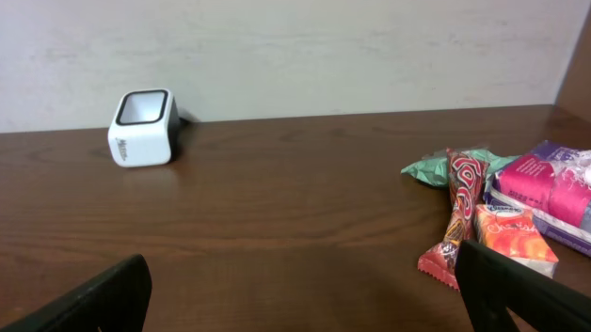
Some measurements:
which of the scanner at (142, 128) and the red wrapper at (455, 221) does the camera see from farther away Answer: The scanner, I'd say.
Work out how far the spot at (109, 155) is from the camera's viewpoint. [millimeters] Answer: Depth: 496mm.
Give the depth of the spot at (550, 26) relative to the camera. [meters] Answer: Depth: 0.530m.
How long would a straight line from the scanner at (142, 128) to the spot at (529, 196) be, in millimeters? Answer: Somewhere around 485mm.
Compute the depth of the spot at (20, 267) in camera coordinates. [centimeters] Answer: About 30.7cm.
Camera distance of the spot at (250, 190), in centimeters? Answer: It's roughly 40.6cm from the lens.
